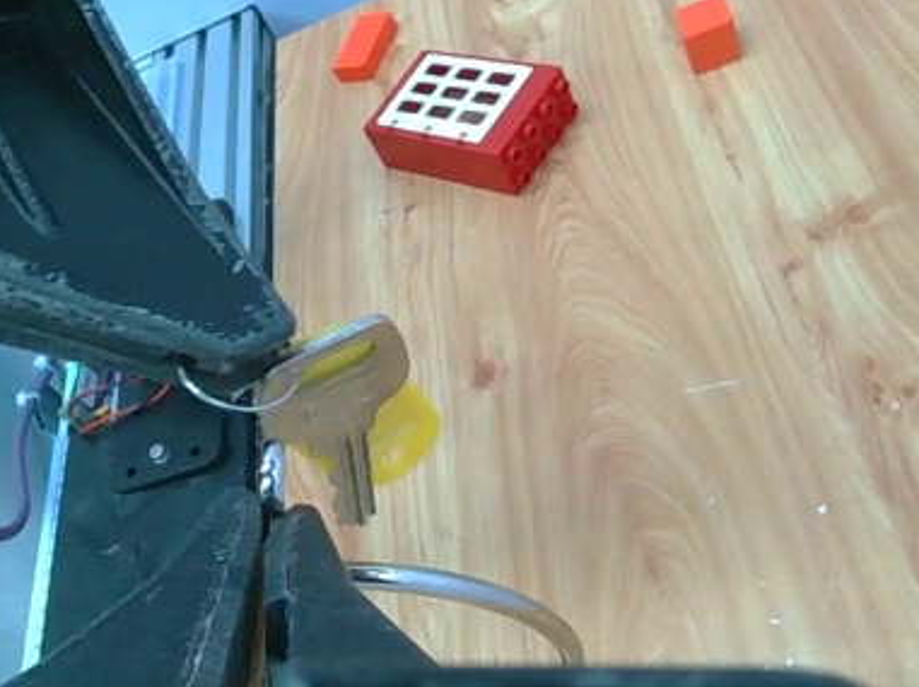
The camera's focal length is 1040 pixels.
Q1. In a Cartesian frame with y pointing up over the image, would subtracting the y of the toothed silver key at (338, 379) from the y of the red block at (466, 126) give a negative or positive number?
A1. positive

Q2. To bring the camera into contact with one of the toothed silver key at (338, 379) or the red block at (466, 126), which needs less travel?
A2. the toothed silver key

